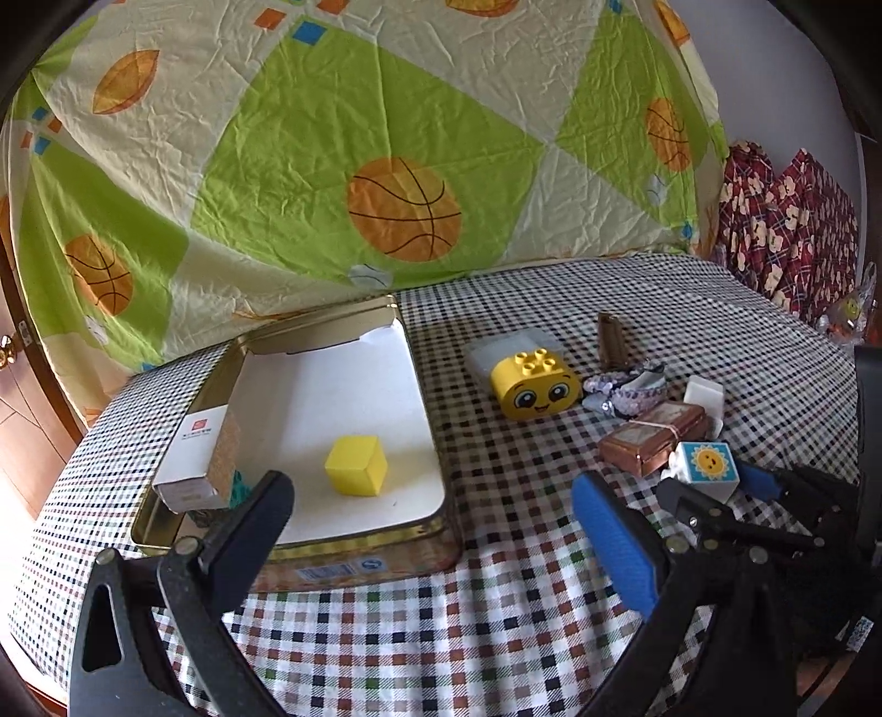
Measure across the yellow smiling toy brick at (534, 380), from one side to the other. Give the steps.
True size ≈ 4.9 cm
Opposite edges: (527, 352), (543, 415)
Size in pixels = √((543 - 527)² + (415 - 352)²) = 65 px
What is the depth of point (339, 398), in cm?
29.4
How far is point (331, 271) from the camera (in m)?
0.462
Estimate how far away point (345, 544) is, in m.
0.128
